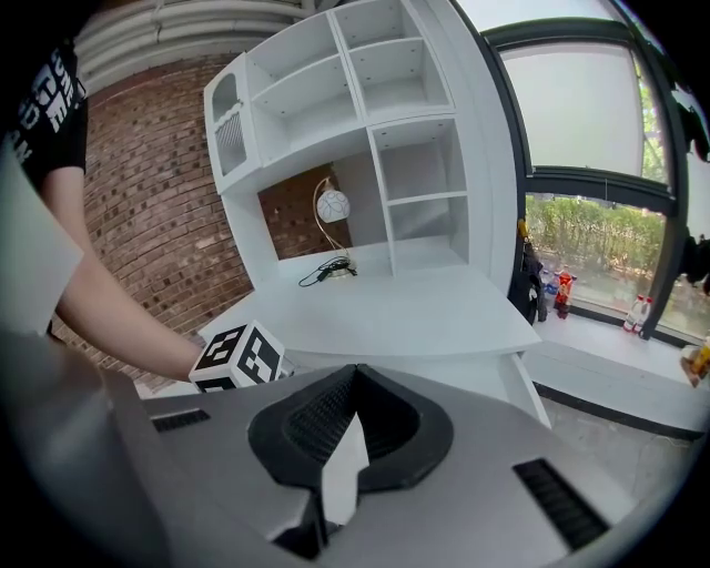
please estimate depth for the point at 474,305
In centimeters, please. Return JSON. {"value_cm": 34.8}
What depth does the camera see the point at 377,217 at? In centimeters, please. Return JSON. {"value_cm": 123.1}
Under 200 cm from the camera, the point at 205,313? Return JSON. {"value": true}
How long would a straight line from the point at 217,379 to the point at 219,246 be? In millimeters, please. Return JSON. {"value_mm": 1073}
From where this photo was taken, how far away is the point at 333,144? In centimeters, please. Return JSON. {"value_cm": 50.8}
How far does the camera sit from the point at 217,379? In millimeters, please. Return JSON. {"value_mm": 109}
